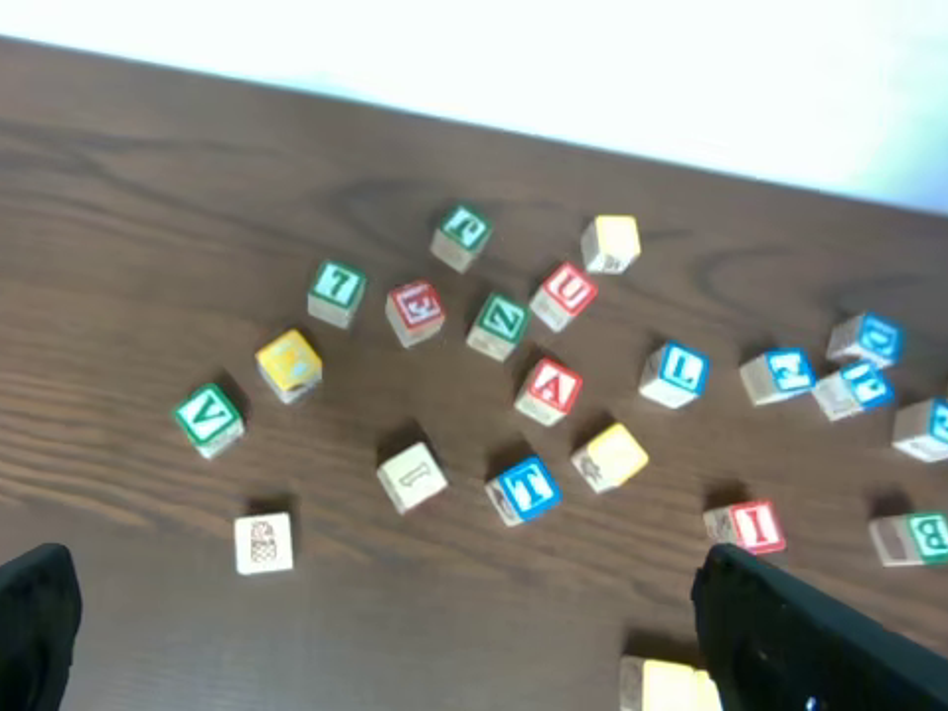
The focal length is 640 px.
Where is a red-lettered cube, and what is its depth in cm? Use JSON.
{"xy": [563, 297], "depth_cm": 44.0}
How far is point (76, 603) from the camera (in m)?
0.097
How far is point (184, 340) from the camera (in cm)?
43.1
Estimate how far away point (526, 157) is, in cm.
52.0
